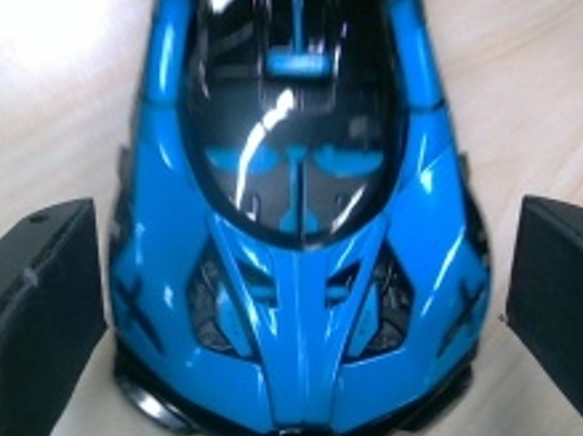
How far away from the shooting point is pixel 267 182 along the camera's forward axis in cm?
9.1

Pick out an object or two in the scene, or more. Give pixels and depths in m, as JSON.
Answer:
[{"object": "toy car", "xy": [299, 184], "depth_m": 0.092}]

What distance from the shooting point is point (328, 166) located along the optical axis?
93mm

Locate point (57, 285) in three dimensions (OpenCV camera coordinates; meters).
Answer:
(-0.032, 0.009, 0.076)

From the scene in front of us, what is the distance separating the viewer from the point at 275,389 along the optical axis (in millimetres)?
83

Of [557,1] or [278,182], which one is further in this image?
[557,1]

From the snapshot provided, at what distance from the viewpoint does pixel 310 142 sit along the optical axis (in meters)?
0.093

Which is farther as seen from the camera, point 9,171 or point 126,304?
point 9,171

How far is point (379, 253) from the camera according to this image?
0.291ft

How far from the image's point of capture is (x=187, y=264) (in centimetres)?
8.7

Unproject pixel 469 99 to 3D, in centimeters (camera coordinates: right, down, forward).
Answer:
(4.6, -3.1, 15.3)

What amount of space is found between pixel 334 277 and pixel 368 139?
0.024 metres

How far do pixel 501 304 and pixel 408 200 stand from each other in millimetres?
47

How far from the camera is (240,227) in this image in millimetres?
89

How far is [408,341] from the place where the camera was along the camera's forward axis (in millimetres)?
86

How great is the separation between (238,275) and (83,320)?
24 millimetres

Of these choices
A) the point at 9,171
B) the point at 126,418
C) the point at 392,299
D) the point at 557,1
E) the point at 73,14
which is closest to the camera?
the point at 392,299

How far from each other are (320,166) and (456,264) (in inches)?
1.01
